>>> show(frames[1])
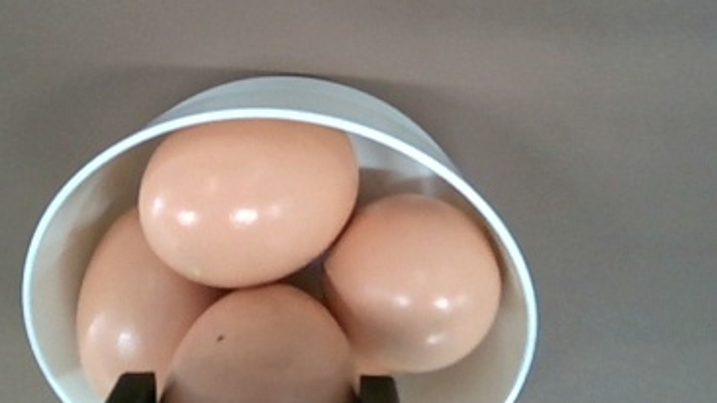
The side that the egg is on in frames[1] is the left.
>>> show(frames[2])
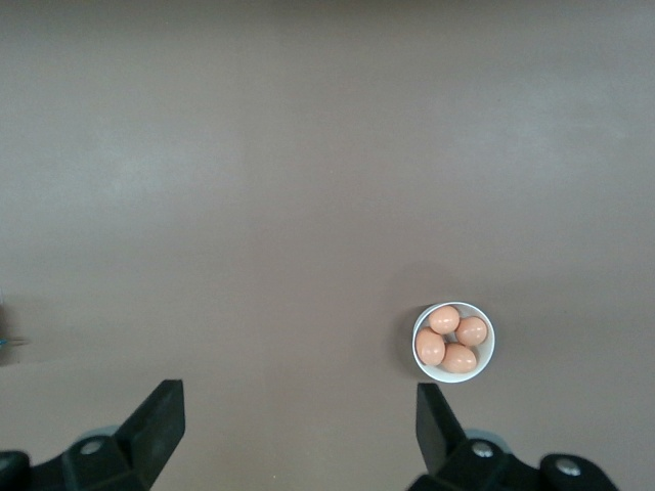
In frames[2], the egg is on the right.
